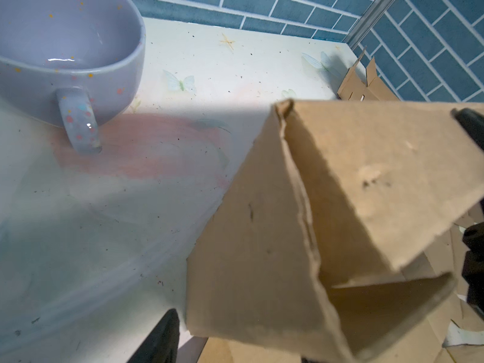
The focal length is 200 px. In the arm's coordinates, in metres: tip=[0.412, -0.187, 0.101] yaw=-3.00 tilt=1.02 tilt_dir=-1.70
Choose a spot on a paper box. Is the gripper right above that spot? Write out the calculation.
Paper box: at (358, 179)
Going straight down, the gripper lands at: (197, 317)
Error right in the image ≈ 0.005 m
Error up in the image ≈ 0.029 m
Image right, in the arm's axes = (cos(yaw), sin(yaw)) = (cos(-3.00), sin(-3.00)) = (-0.990, -0.141)
Image up, in the arm's axes = (-sin(yaw), cos(yaw)) = (0.141, -0.990)
Move = error right × image right + error up × image up = 0.005 × (-0.990, -0.141) + 0.029 × (0.141, -0.990) = (-0.001, -0.029) m
New position = tip + move = (0.412, -0.187) + (-0.001, -0.029) = (0.411, -0.216) m
Distance to move = √((-0.001)² + (-0.029)²) = 0.029 m
Lined up (within 0.02 m)? 0.029 ≥ 0.02, so no
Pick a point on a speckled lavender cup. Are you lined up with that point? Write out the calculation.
Speckled lavender cup: at (57, 54)
Going straight down, the gripper lands at: (197, 317)
Error right in the image ≈ -0.151 m
Error up in the image ≈ 0.204 m
Image right, in the arm's axes = (cos(yaw), sin(yaw)) = (cos(-3.00), sin(-3.00)) = (-0.990, -0.141)
Image up, in the arm's axes = (-sin(yaw), cos(yaw)) = (0.141, -0.990)
Move = error right × image right + error up × image up = -0.151 × (-0.990, -0.141) + 0.204 × (0.141, -0.990) = (0.178, -0.181) m
New position = tip + move = (0.412, -0.187) + (0.178, -0.181) = (0.590, -0.368) m
Distance to move = √(0.178² + (-0.181)²) = 0.254 m
Lined up (within 0.02 m)? 0.254 ≥ 0.02, so no
